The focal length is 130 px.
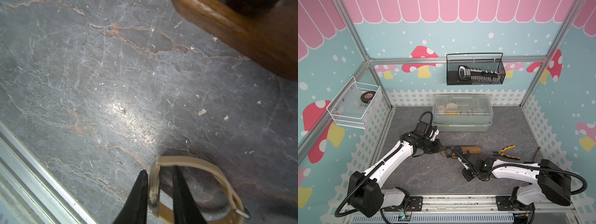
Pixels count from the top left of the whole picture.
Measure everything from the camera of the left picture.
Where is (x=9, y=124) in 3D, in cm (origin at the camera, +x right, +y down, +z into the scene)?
(-17.6, 1.4, 17.2)

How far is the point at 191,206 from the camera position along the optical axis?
6.5 centimetres

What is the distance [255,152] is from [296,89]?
0.052 meters

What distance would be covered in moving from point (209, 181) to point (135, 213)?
7.5 cm

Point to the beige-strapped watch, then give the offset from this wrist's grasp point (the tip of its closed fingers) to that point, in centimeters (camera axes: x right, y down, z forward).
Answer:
(192, 162), offset (2.9, -0.9, 0.7)

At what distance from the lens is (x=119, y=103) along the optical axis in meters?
0.125

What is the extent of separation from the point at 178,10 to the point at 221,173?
13.0 cm

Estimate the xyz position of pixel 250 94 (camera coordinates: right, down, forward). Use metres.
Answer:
(0.080, -0.013, 0.092)

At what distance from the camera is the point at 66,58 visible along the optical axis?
0.449 feet

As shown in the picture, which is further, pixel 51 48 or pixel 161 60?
pixel 51 48

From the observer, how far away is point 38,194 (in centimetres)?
17.2

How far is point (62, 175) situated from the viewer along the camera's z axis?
156 millimetres

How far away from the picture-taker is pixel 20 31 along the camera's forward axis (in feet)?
0.494

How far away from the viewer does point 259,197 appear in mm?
99

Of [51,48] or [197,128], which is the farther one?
[51,48]

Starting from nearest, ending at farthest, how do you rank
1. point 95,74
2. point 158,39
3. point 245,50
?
point 245,50 → point 158,39 → point 95,74

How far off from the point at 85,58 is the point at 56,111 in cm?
6.6

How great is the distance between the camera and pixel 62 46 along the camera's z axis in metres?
0.136
